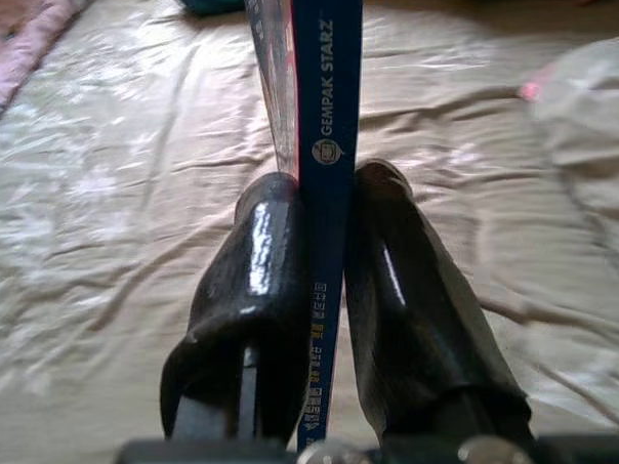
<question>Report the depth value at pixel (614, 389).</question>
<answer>34.7 cm</answer>
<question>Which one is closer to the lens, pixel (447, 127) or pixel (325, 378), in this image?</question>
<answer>pixel (325, 378)</answer>
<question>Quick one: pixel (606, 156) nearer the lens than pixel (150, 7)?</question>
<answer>yes</answer>
